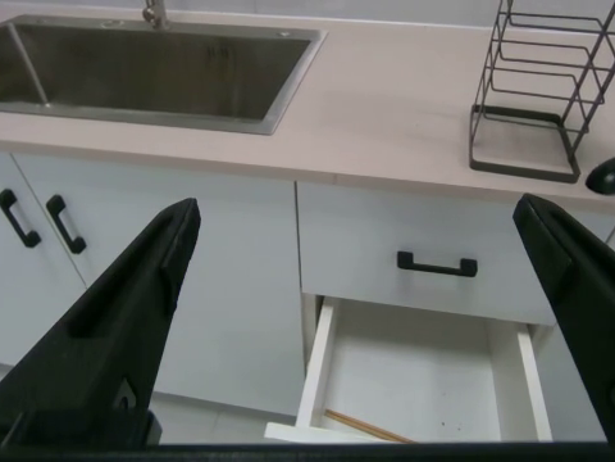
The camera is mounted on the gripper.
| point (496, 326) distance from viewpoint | 72.0 centimetres |
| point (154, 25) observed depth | 88.1 centimetres |
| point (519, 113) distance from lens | 55.9 centimetres |
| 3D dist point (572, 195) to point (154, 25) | 83.4 centimetres |
